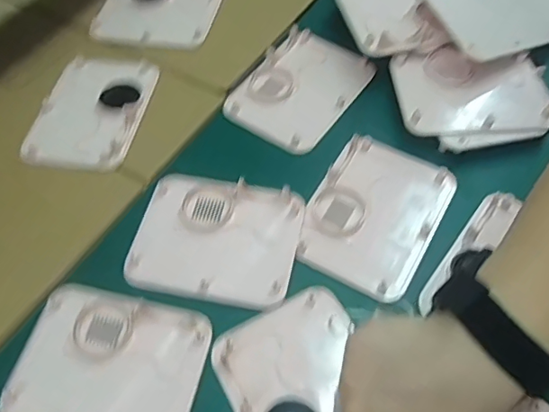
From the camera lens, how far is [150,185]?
1.430 ft

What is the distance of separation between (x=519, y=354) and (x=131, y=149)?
34.1cm

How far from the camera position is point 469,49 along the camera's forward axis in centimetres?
43.7

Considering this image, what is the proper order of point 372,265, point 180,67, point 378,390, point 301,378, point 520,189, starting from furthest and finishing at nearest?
point 180,67, point 520,189, point 372,265, point 301,378, point 378,390

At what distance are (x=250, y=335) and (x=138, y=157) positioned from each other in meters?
0.188

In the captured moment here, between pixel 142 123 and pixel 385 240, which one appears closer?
pixel 385 240

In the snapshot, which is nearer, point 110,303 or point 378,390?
point 378,390

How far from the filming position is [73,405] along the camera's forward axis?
0.344m

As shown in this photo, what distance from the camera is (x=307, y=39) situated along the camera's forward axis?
0.519m

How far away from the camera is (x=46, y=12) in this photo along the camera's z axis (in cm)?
57.9

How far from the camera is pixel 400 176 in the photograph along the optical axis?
43.1 cm

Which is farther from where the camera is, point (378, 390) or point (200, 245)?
point (200, 245)

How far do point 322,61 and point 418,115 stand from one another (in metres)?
0.116

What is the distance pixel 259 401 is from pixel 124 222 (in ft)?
0.587

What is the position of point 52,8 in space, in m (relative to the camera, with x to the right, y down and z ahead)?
(-0.247, -0.220, 0.581)

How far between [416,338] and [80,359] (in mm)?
229

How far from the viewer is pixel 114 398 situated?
1.140ft

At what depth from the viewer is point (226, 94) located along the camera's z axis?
48.3 centimetres

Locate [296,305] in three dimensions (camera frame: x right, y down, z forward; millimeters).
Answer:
(16, 72, 376)

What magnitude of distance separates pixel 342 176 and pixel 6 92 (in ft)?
1.160

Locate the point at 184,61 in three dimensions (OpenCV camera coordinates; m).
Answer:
(-0.088, -0.142, 0.514)

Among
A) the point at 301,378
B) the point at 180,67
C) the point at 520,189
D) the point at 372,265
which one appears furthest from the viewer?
the point at 180,67

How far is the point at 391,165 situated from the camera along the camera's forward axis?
0.437 meters
